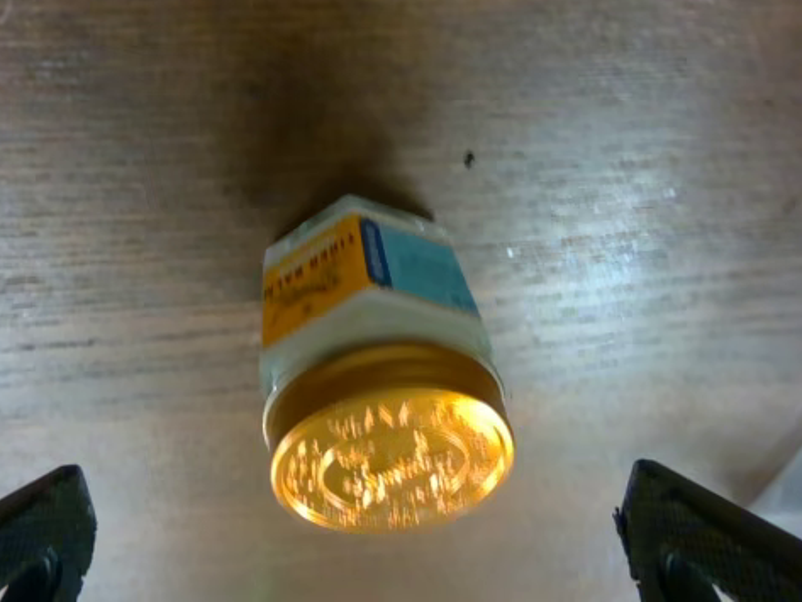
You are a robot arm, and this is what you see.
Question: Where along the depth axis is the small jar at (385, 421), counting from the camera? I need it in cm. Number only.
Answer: 7.8

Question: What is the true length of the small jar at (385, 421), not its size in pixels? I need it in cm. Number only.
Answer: 6.2

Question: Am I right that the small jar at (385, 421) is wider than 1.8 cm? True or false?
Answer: true

